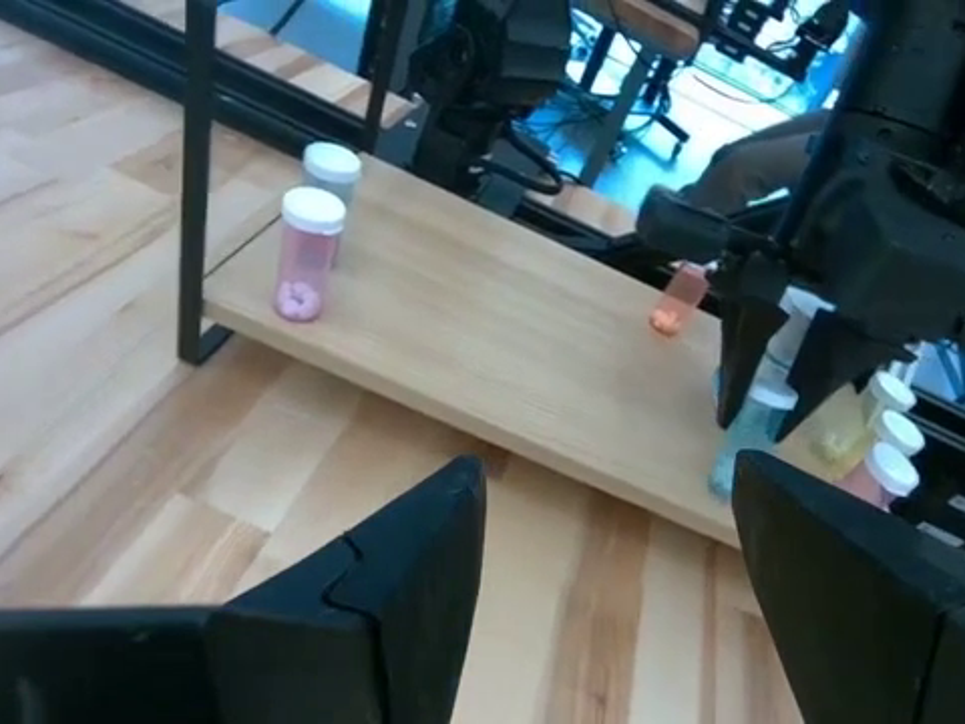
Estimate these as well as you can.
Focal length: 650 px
the blue vial forward offset from the gripper tips along the tool axis (mm) = 201
the white cap at 312,208 forward offset from the gripper tips along the tool axis (mm) = 192
the blue vial L/R of the gripper = right
sideways alignment to the white cap at 312,208 (mm) = left by 114
